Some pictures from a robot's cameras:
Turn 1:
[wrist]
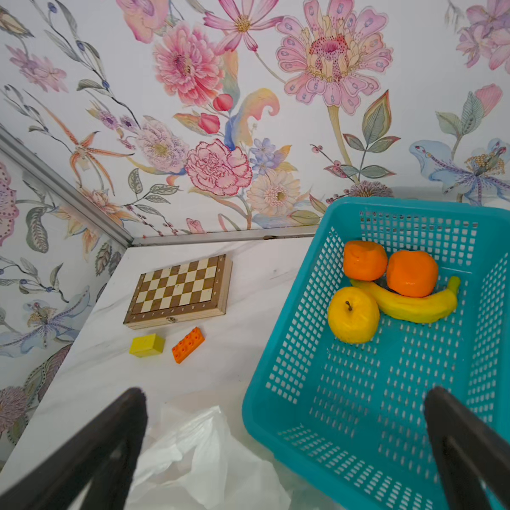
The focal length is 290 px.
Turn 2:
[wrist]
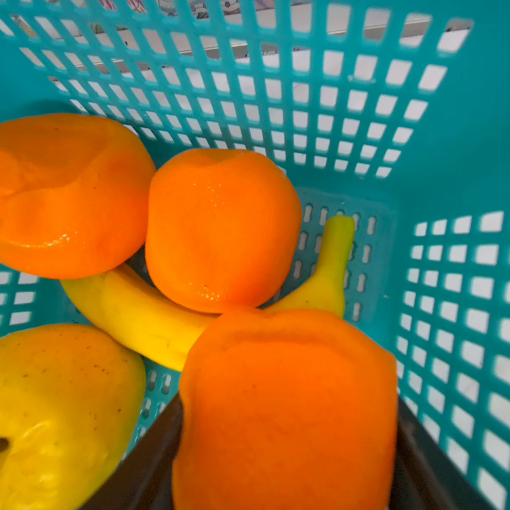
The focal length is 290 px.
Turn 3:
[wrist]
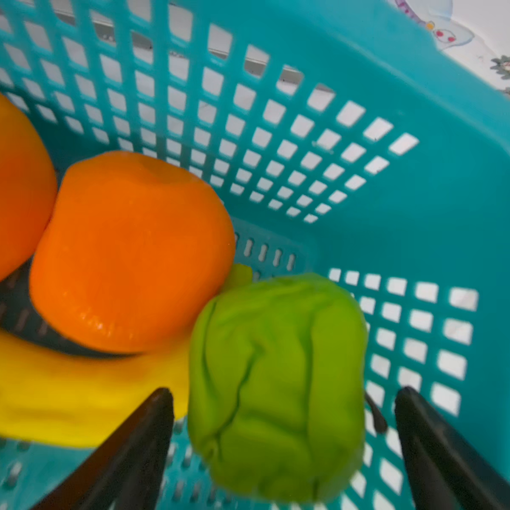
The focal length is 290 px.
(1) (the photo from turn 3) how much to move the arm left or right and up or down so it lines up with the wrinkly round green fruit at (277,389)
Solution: 0.000 metres left / 0.018 metres up
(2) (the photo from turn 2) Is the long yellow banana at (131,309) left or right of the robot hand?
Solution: left
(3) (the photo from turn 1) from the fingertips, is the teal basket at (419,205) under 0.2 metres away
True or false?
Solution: false
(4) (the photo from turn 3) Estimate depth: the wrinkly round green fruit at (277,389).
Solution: 0.079 metres
